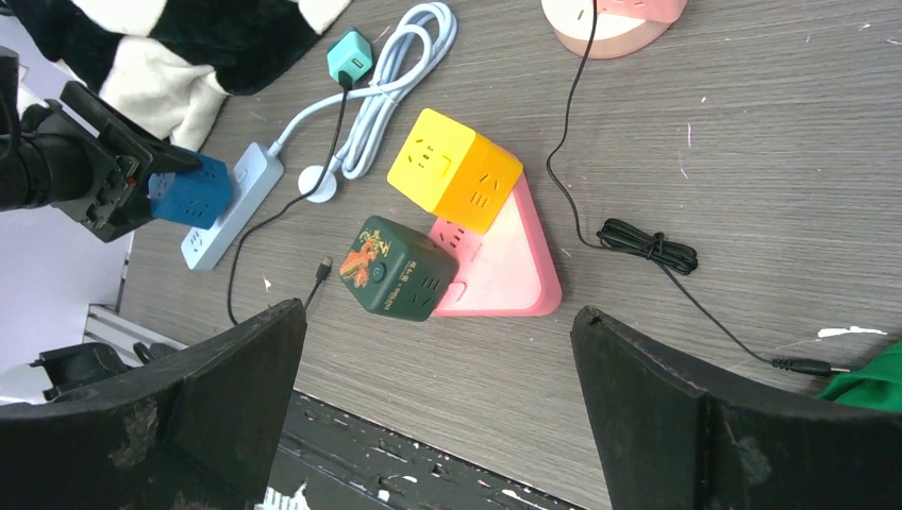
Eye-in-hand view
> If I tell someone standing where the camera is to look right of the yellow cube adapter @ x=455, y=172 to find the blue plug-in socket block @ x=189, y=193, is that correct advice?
no
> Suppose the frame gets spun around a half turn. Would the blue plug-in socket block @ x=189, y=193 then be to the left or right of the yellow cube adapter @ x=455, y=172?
right
